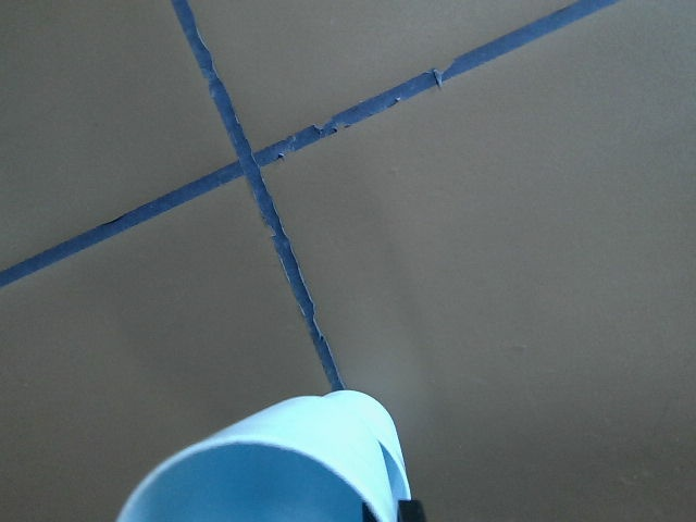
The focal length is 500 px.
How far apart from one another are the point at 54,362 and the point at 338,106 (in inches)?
9.65

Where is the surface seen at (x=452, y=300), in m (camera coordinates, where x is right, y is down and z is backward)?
(0.061, 0.024, -0.295)

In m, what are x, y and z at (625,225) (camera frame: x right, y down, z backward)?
(0.156, -0.019, -0.283)

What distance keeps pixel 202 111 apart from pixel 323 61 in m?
0.081

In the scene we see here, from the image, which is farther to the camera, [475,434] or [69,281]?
[69,281]

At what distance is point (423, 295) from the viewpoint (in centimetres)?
29.7

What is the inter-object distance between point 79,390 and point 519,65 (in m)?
0.337

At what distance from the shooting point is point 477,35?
293mm

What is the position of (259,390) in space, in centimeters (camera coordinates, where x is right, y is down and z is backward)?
(-5.5, 8.1, -30.9)

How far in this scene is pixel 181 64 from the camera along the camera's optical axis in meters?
0.316

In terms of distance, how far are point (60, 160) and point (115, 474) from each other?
206 millimetres

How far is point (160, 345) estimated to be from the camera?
31.7 centimetres

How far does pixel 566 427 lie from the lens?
0.941ft

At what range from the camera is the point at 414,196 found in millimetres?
297

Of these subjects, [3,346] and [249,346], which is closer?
[249,346]

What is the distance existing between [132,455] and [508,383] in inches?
9.35

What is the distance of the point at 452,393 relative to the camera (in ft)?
0.967

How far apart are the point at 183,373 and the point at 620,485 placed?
0.265m

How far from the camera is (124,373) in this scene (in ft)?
1.049

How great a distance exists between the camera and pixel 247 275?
31.0 centimetres

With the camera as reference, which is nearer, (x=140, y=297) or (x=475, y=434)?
(x=475, y=434)
